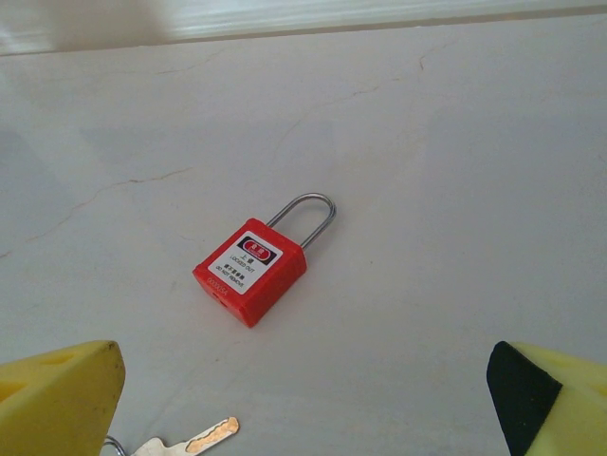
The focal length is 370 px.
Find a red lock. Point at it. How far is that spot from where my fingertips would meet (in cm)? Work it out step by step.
Where the fingertips would meet: at (306, 361), depth ≈ 9.4 cm
Red lock: at (258, 263), depth ≈ 18.9 cm
Ahead = object depth − fingertip depth = 18.9 − 9.4 = 9.5 cm
Right of the fingertips ≈ -2.3 cm
Down from the fingertips ≈ -1.6 cm
Straight-line distance = √(ahead² + right² + down²) = √(9.5² + (-2.3)² + (-1.6)²) = 9.9 cm
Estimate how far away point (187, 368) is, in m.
0.178
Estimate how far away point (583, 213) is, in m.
0.200
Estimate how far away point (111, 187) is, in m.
0.276
